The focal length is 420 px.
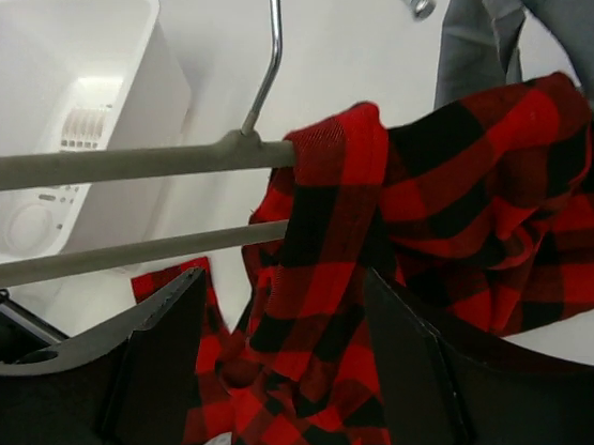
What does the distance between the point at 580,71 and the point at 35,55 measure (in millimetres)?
671

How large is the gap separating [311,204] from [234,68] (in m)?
0.523

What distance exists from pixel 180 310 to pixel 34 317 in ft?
1.825

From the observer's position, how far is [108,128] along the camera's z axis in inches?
16.71

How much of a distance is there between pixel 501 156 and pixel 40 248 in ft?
1.880

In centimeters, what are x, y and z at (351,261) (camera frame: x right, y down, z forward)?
(2.5, 1.8, 19.5)

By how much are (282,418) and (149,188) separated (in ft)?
1.031

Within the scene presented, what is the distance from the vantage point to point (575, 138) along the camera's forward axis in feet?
0.665

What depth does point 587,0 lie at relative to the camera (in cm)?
22.1

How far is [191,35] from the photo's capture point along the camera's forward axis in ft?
2.222

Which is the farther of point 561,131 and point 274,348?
point 274,348

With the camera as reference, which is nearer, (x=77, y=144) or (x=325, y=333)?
(x=325, y=333)

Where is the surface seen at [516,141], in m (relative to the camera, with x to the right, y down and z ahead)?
(0.102, -0.038, 0.196)

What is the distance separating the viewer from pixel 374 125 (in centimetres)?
16.6

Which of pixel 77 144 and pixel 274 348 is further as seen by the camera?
pixel 77 144

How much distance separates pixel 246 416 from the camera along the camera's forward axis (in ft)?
1.288

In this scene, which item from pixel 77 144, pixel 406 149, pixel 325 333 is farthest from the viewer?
pixel 77 144

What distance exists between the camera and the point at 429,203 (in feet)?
0.657

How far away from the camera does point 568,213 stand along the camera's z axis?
16.20 inches

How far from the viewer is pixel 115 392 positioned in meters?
0.072

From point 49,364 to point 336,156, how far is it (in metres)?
0.123

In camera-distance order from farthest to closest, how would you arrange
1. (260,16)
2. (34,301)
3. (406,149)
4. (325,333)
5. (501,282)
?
(260,16) → (34,301) → (501,282) → (325,333) → (406,149)

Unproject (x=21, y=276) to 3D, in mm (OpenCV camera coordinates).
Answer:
(-102, 20, 152)
